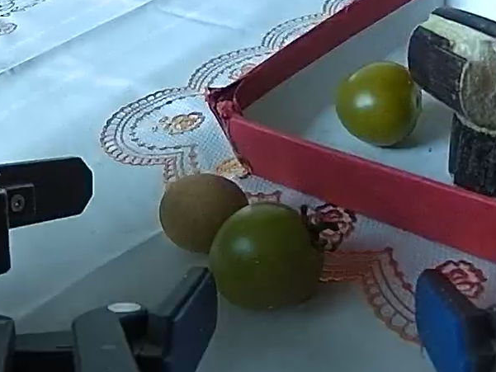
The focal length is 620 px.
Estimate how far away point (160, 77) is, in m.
0.326
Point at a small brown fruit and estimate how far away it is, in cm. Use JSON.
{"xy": [198, 205], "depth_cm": 20.0}
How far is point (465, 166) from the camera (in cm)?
21.7
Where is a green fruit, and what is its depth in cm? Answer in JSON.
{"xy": [376, 105], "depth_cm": 23.7}
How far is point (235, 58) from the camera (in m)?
0.337
